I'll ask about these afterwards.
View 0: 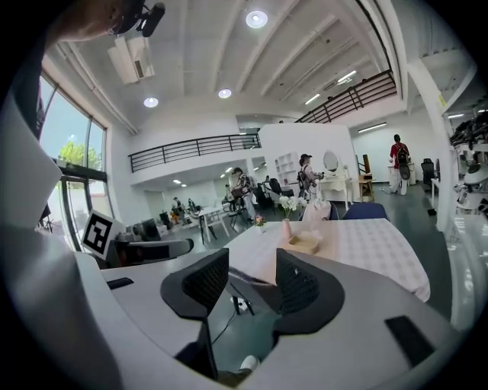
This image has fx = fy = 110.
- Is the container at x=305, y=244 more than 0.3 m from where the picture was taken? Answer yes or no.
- yes
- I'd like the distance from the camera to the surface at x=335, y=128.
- 2.41 m
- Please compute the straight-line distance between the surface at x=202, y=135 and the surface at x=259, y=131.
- 2.69 m
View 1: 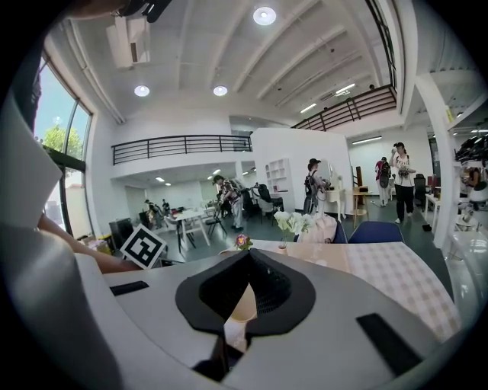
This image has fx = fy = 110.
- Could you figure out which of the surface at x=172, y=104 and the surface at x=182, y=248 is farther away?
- the surface at x=172, y=104
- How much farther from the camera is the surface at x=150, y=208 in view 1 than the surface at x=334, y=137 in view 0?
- 1.66 m
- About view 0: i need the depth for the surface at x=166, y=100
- 3.82 m
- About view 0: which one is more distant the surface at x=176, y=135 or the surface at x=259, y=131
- the surface at x=259, y=131
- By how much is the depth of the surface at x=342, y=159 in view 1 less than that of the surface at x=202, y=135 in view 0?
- 2.26 m
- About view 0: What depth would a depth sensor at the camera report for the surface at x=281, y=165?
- 4.53 m
